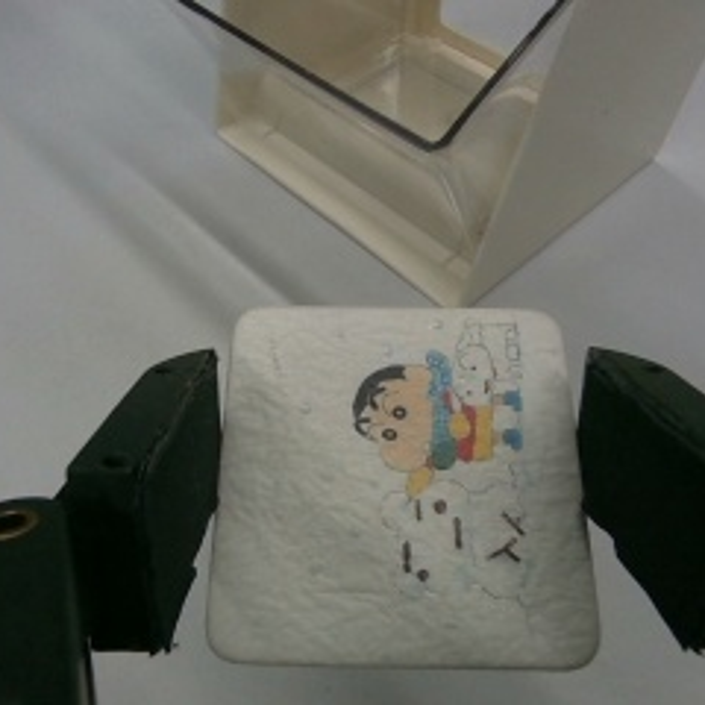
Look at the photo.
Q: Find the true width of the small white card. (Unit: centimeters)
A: It measures about 4.9cm.
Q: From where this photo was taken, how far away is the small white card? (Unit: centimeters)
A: It's 8.3cm away.
